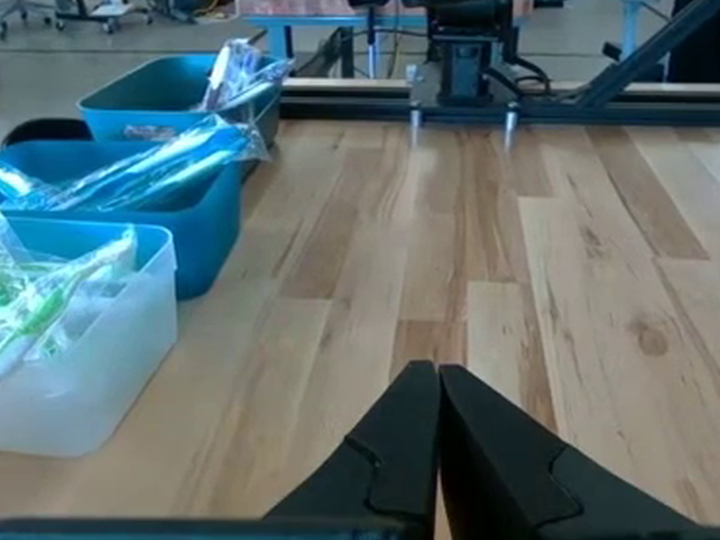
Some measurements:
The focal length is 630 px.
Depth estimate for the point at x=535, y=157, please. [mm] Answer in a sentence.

The camera is 621 mm from the point at x=535, y=157.

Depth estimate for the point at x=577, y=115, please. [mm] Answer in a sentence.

The camera is 702 mm from the point at x=577, y=115.

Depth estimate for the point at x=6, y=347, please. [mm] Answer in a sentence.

The camera is 258 mm from the point at x=6, y=347.

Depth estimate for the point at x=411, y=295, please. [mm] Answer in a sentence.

The camera is 418 mm from the point at x=411, y=295.

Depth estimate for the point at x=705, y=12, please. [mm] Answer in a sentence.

The camera is 644 mm from the point at x=705, y=12.

